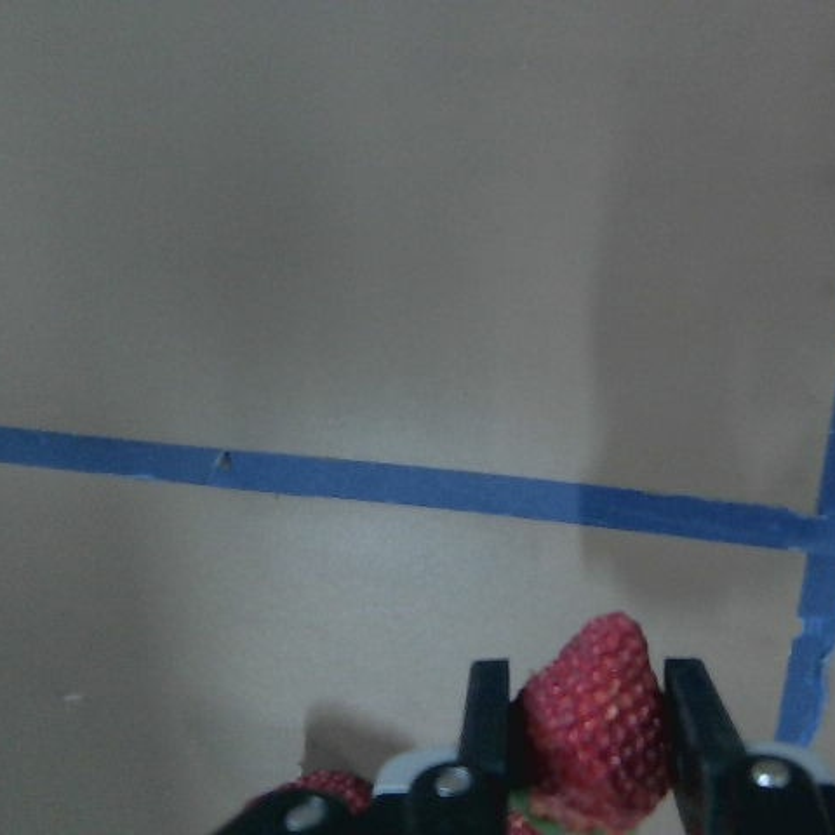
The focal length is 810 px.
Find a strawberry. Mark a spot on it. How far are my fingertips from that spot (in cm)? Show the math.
Where the fingertips would meet: pixel (587, 711), depth ≈ 16.0 cm
Strawberry: pixel (595, 722), depth ≈ 13.7 cm
Ahead = object depth − fingertip depth = 13.7 − 16.0 = -2.3 cm
Right of the fingertips ≈ 0.0 cm
Down from the fingertips ≈ -0.6 cm
Straight-line distance = √(ahead² + right² + down²) = √((-2.3)² + 0.0² + (-0.6)²) = 2.4 cm
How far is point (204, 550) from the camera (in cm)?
19.6
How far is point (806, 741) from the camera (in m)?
0.19
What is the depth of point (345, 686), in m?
0.20
